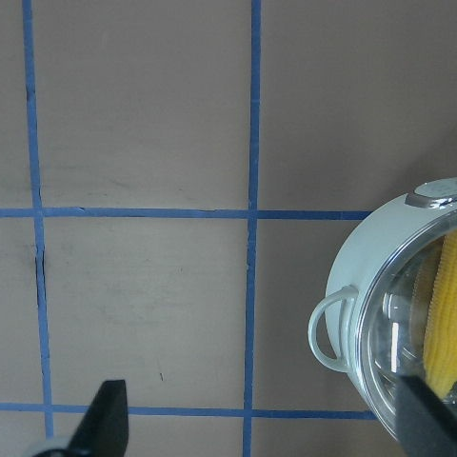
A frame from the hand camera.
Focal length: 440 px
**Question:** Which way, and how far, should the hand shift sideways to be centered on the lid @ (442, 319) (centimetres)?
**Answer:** Right 19.3 centimetres.

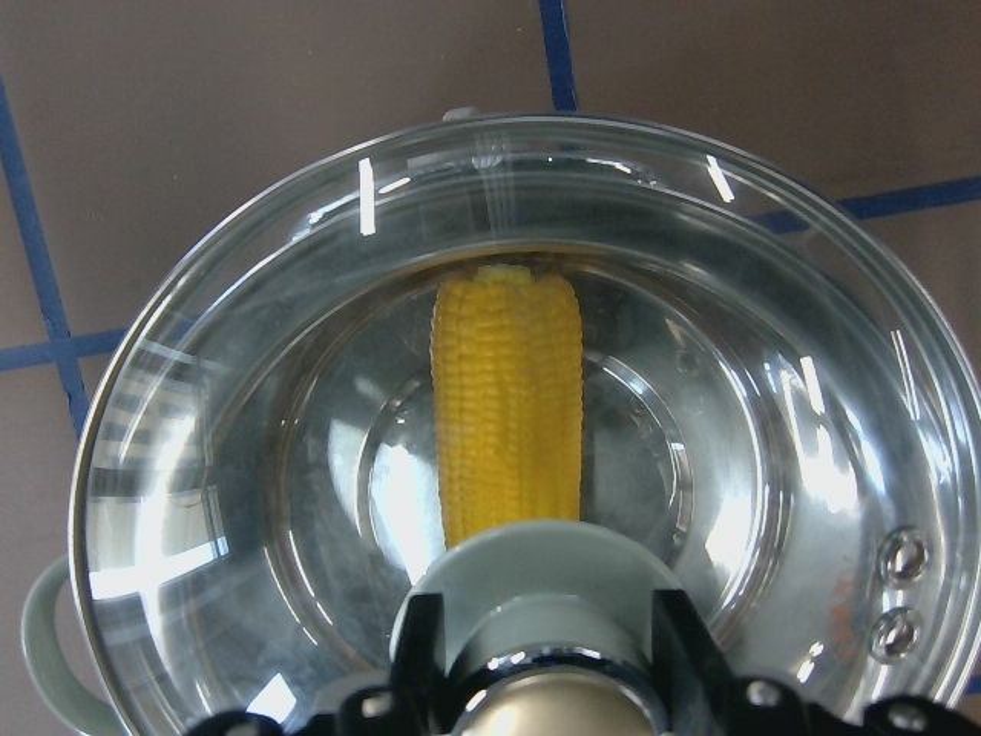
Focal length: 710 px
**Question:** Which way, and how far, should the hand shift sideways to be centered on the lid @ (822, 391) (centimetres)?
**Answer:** Right 8.6 centimetres.

